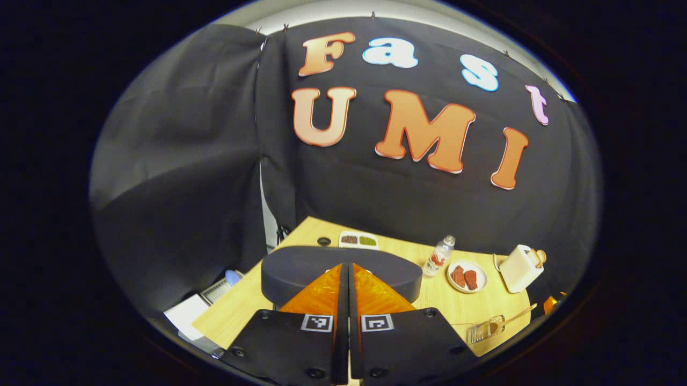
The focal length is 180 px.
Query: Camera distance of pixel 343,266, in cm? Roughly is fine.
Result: Approx. 14 cm.
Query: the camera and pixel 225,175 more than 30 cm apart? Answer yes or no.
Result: Yes.
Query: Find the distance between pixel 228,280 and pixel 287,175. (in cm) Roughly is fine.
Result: Approx. 86 cm.
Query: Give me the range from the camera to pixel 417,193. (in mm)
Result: Approx. 665 mm.
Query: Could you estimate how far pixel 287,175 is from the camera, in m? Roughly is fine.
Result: Approx. 0.94 m.
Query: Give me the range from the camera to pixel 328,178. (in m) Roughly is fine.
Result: Approx. 0.80 m.
